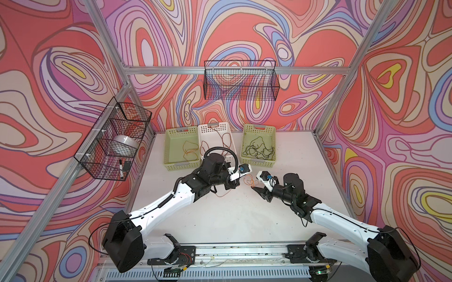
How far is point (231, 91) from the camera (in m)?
1.054
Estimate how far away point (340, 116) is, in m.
1.063
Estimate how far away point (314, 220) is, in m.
0.583
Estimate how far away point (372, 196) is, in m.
0.803
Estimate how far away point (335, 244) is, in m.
0.589
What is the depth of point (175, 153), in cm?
109.8
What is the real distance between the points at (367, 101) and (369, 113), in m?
0.062
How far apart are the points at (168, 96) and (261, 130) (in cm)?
64.2
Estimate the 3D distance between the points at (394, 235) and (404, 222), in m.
0.351
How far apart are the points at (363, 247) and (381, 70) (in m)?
0.746
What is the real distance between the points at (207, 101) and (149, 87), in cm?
34.8
